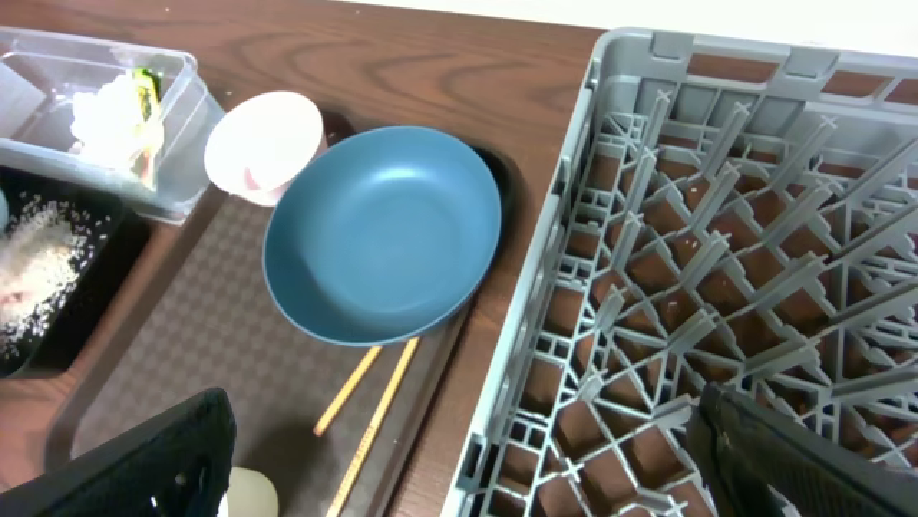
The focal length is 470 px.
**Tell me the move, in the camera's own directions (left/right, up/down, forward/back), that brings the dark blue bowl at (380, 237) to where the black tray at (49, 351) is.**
Left: 292 mm, down: 101 mm, back: 18 mm.

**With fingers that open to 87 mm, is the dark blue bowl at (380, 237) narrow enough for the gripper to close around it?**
No.

